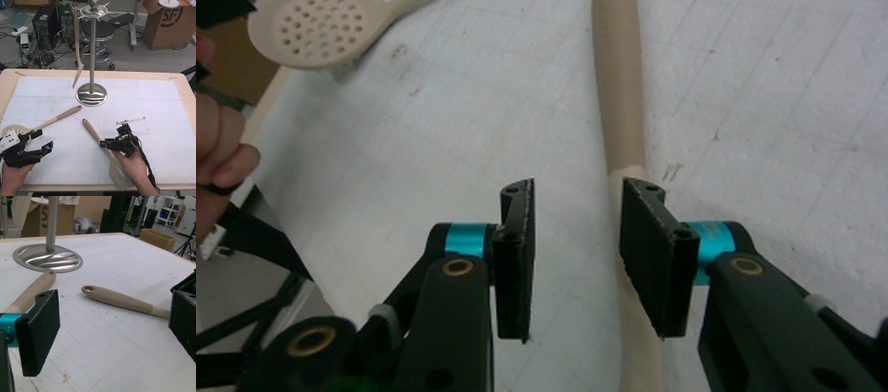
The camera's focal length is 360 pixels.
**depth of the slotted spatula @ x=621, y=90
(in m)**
0.156 m.

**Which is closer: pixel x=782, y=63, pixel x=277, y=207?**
Pixel x=782, y=63.

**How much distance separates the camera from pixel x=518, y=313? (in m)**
0.081 m.

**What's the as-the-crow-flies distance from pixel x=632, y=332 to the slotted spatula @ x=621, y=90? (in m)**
0.100 m.

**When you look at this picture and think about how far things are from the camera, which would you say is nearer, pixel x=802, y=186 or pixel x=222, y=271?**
Pixel x=802, y=186.

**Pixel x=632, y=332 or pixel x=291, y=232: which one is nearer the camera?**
Pixel x=632, y=332.

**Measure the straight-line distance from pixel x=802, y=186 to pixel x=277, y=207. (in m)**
0.363 m.

